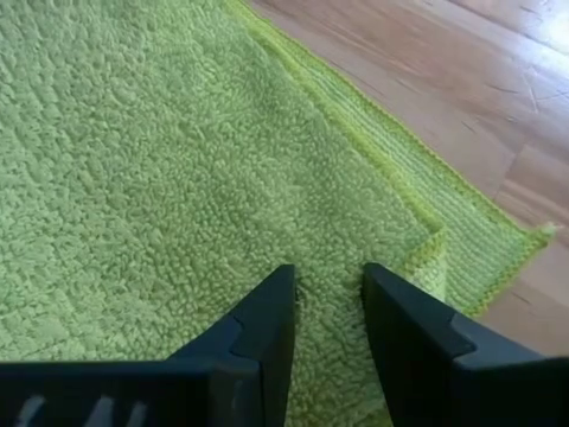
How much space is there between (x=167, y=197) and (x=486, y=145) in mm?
106

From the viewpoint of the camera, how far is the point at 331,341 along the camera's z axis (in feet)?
0.346

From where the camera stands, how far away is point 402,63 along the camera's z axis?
0.140m

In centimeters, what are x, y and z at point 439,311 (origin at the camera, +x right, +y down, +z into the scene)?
(3.0, 1.9, 7.4)

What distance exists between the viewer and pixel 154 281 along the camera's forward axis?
0.375 ft

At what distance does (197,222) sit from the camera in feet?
0.393

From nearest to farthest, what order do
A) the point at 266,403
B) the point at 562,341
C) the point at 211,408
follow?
the point at 211,408 → the point at 266,403 → the point at 562,341

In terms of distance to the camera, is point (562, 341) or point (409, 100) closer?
point (562, 341)

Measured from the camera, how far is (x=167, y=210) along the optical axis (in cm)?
12.2

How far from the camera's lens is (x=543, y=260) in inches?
4.35

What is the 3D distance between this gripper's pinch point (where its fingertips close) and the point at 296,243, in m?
0.016

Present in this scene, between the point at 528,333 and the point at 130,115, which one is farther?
the point at 130,115

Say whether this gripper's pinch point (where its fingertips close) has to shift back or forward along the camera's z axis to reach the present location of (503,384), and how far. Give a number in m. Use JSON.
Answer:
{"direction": "back", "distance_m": 0.064}

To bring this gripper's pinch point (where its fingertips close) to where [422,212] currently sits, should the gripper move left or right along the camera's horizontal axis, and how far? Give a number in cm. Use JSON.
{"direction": "right", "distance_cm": 2.9}

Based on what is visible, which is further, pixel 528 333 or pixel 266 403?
pixel 528 333

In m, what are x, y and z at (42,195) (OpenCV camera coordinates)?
(-0.078, -0.006, 0.125)

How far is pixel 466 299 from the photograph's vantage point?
108mm

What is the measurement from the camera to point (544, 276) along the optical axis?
10.9 cm

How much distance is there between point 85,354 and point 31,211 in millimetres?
50

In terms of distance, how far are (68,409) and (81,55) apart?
0.142m

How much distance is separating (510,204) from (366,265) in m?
0.052

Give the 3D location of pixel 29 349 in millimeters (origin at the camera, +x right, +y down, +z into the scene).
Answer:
(-72, 38, 109)

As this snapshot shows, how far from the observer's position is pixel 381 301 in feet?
0.282

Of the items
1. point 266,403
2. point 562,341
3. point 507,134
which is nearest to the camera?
point 266,403

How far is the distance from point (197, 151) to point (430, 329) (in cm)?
9.2

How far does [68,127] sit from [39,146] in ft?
0.036

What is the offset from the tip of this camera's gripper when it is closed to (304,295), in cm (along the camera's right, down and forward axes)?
(-0.8, 0.5, 0.2)
